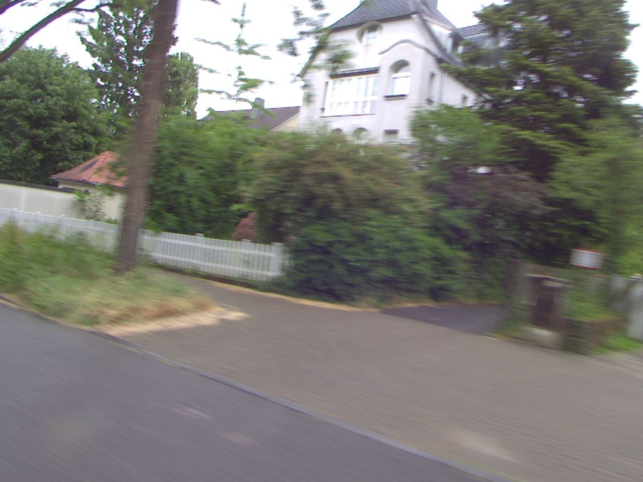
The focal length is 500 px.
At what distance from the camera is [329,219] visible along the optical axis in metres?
10.3

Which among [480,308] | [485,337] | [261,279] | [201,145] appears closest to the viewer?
[485,337]

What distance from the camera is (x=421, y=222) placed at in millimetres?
11550

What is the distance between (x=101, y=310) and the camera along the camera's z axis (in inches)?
285

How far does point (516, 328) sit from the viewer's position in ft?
28.6

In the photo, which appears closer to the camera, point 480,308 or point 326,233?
point 326,233

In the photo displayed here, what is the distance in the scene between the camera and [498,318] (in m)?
9.98

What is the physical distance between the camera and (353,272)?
10.3 meters

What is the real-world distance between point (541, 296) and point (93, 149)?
36.1 metres

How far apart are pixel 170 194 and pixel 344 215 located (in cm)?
542

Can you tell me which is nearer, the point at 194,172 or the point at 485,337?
the point at 485,337

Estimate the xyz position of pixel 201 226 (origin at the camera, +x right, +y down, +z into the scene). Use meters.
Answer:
(-3.16, -0.37, 13.64)

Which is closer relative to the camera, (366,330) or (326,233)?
(366,330)

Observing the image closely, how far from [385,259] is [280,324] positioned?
3.46 metres

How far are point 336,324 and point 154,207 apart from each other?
26.8 ft

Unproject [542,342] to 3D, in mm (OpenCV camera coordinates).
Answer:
(3725, 1652, 8042)

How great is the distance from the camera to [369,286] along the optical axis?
34.1 ft

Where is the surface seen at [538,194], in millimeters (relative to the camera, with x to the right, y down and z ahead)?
(6743, -1407, 14940)

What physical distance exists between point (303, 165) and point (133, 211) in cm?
387

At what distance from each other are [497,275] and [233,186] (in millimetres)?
8332

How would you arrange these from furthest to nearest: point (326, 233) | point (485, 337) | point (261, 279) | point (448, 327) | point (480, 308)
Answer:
point (480, 308), point (261, 279), point (326, 233), point (448, 327), point (485, 337)

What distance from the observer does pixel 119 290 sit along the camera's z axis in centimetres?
795

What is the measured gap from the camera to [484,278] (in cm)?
1438
